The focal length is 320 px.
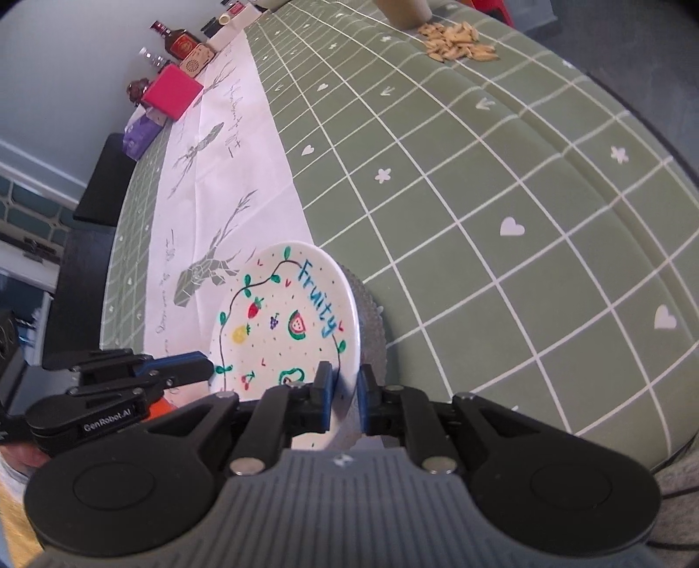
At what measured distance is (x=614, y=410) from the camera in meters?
0.114

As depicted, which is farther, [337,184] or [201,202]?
[201,202]

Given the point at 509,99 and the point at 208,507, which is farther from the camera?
the point at 509,99

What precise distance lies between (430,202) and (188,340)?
278 mm

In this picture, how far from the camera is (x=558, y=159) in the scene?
16.5 centimetres

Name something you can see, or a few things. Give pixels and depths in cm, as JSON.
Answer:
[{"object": "purple pack", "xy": [140, 137], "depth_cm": 74.7}]

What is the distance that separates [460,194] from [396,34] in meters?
0.264

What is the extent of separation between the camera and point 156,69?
0.786 meters

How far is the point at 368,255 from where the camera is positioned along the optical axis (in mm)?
227

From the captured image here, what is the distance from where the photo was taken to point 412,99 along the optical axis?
24.9cm

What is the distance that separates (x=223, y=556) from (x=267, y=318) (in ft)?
0.563

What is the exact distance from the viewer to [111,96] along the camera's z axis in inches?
31.45

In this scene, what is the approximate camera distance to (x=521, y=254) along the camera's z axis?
0.168 meters

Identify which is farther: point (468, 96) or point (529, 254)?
point (468, 96)

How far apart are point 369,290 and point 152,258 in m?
0.401

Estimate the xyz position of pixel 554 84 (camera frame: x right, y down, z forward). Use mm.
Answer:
(165, -164, 176)

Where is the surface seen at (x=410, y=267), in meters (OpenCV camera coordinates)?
(0.043, -0.017, 0.206)

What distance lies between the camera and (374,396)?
0.327 ft
